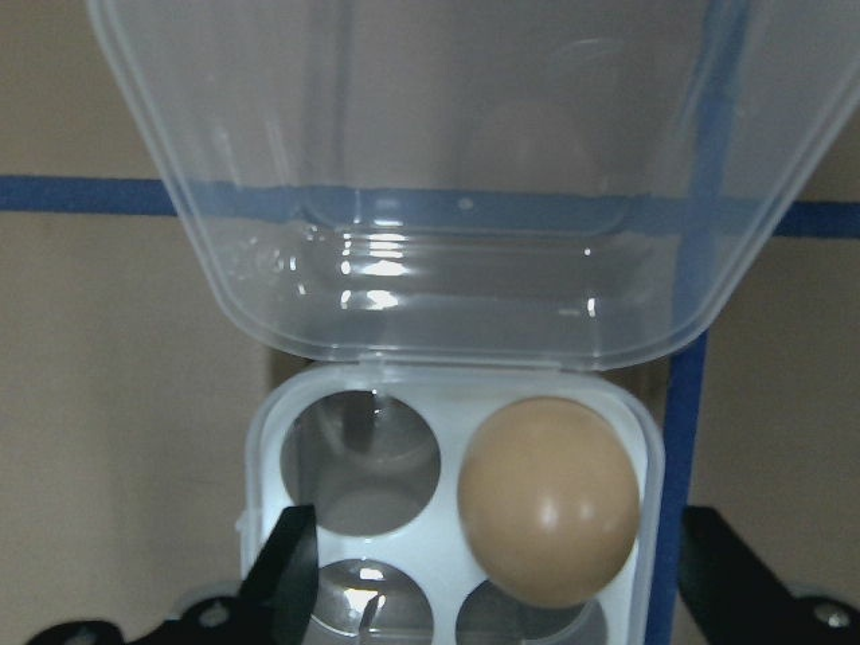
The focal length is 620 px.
I'd like to know the width of the brown egg at 547,493. Answer in mm. Format: JSON
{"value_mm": 39}
